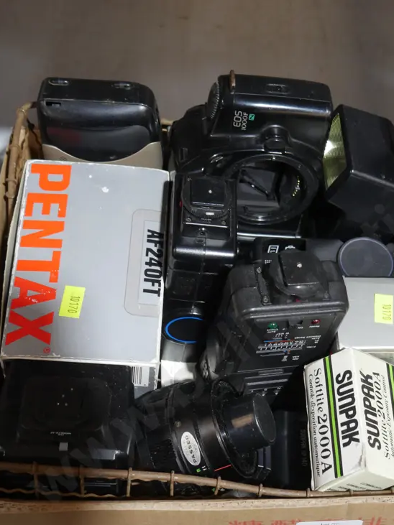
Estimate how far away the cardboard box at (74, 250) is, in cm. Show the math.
Edges: (83, 162), (83, 362)
True size ≈ 13.3 cm
Size in pixels = 362 - 162 = 200 px
Focal length ≈ 940 px
Depth = focal length * true size / size in pixels = 940 * 13.3 / 200 = 62.5 cm
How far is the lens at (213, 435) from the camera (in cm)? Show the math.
Edges: (139, 429), (276, 429)
True size ≈ 7.6 cm
Size in pixels = 276 - 139 = 137 px
Depth = focal length * true size / size in pixels = 940 * 7.6 / 137 = 52.1 cm
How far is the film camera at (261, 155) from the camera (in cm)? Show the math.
Edges: (248, 74), (248, 240)
True size ≈ 11.6 cm
Size in pixels = 240 - 74 = 166 px
Depth = focal length * true size / size in pixels = 940 * 11.6 / 166 = 65.7 cm
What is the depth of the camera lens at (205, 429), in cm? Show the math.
Edges: (139, 429), (276, 429)
True size ≈ 7.6 cm
Size in pixels = 276 - 139 = 137 px
Depth = focal length * true size / size in pixels = 940 * 7.6 / 137 = 52.1 cm
